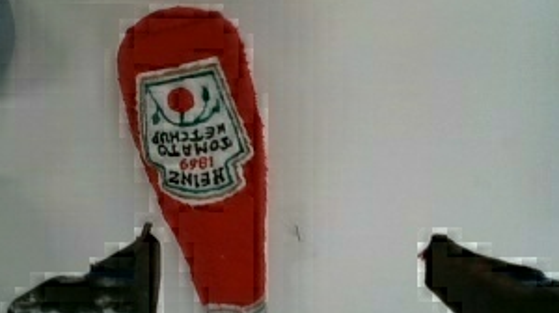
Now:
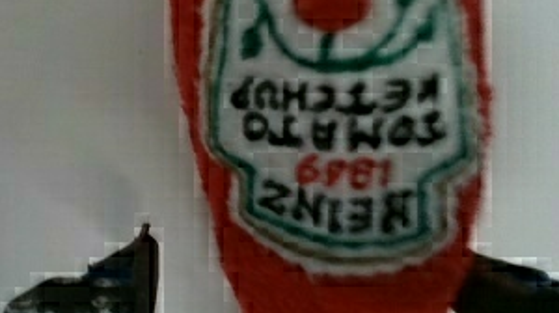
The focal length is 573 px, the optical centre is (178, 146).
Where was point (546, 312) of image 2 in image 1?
on the gripper
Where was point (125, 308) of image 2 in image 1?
on the gripper
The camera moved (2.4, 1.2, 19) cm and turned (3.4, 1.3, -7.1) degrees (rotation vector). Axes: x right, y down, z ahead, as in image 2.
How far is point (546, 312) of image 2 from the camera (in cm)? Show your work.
In image 1: it moves with the camera, so can't triangulate
Depth by eye ≈ 11.8 cm
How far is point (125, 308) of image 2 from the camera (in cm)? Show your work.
In image 1: it moves with the camera, so can't triangulate
Depth by eye ≈ 11.3 cm
